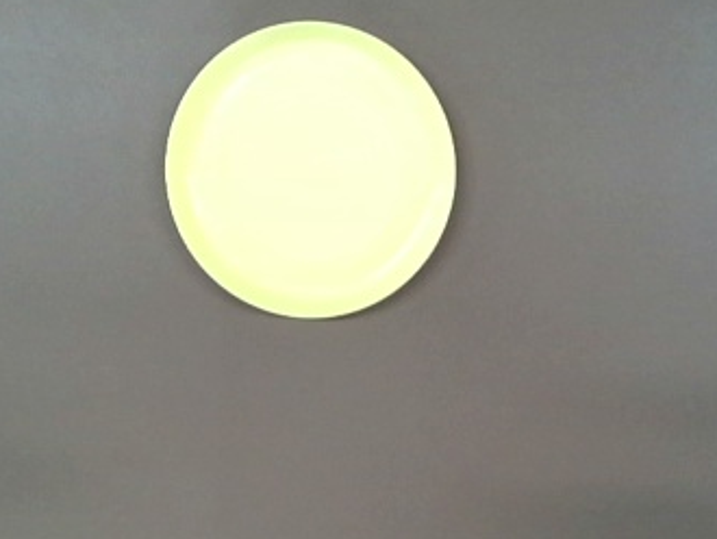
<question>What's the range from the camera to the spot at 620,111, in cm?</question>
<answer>About 55.0 centimeters.</answer>
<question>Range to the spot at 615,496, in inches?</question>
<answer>Maybe 22.5 inches.</answer>
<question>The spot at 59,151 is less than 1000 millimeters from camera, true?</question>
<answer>yes</answer>
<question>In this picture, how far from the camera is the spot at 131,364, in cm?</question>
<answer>Maybe 57.6 centimeters.</answer>
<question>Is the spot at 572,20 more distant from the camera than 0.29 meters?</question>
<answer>yes</answer>
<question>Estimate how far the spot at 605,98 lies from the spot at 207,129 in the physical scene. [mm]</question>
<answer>Roughly 255 millimeters in a straight line.</answer>
